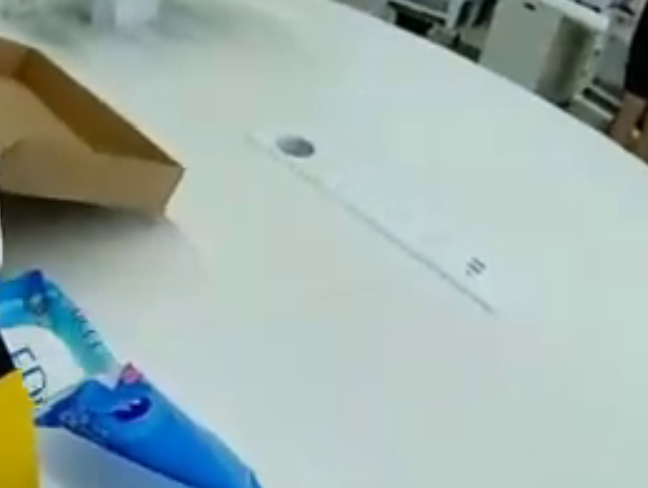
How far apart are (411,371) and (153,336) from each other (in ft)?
0.541

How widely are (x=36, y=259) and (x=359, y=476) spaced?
0.258 meters

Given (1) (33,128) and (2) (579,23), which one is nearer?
(1) (33,128)

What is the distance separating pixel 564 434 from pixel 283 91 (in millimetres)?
499

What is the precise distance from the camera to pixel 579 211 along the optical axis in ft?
1.896

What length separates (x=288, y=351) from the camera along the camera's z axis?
0.326 m

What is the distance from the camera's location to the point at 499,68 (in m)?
2.963

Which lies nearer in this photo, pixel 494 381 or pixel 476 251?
pixel 494 381

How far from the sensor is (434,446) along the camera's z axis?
11.52 inches

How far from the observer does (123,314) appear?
1.034 feet

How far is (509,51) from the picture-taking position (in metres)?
2.881

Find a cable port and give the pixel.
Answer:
(293, 146)

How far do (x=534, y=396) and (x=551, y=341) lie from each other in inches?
2.62

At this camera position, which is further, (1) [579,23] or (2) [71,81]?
(1) [579,23]

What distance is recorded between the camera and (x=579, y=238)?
0.527 meters

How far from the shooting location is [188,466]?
0.119m

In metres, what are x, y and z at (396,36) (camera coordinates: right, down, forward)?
(0.153, -0.410, 0.994)

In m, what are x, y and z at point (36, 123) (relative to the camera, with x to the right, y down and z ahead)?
(-0.248, -0.107, 0.405)
